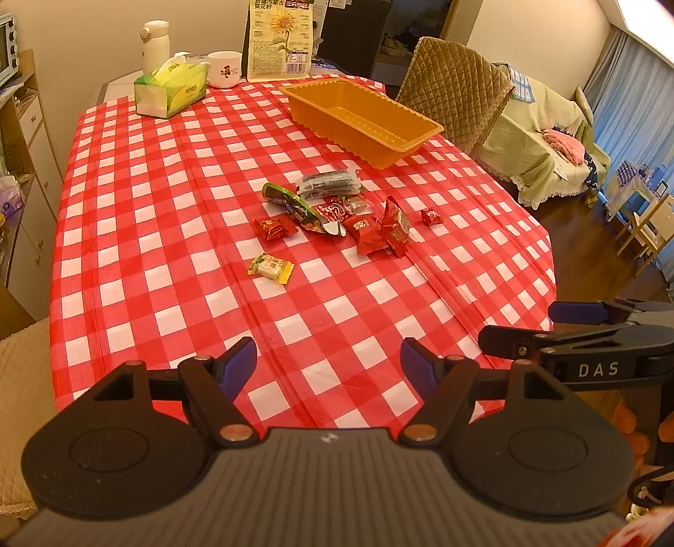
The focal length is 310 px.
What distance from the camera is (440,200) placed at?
0.50 meters

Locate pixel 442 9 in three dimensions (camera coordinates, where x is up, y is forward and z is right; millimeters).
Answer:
(3867, 3289, 1707)

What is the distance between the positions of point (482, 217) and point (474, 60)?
802mm

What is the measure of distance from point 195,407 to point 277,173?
427mm

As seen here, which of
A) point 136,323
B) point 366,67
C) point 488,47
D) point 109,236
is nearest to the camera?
point 136,323

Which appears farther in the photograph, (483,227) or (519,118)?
(519,118)

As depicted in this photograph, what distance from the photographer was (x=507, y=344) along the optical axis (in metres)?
0.17

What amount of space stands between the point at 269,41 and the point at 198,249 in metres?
0.65

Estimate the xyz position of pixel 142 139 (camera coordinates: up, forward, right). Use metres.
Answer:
(0.228, 0.461, -0.336)

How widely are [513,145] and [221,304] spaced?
2.17 metres

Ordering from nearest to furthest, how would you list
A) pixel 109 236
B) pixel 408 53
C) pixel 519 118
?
pixel 109 236 → pixel 519 118 → pixel 408 53

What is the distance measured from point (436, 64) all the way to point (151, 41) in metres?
1.00

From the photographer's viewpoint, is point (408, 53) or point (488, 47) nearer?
point (488, 47)

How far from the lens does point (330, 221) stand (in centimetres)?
38.2

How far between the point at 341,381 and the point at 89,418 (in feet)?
0.81

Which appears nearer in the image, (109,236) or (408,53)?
(109,236)

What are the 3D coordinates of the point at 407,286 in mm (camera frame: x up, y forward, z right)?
(-24, 367, 94)

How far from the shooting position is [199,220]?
0.36m

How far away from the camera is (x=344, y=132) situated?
50.2cm

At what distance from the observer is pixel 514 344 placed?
0.541ft

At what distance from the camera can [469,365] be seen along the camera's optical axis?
0.300ft

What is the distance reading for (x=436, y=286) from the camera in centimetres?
37.1

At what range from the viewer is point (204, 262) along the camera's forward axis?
33.0 cm
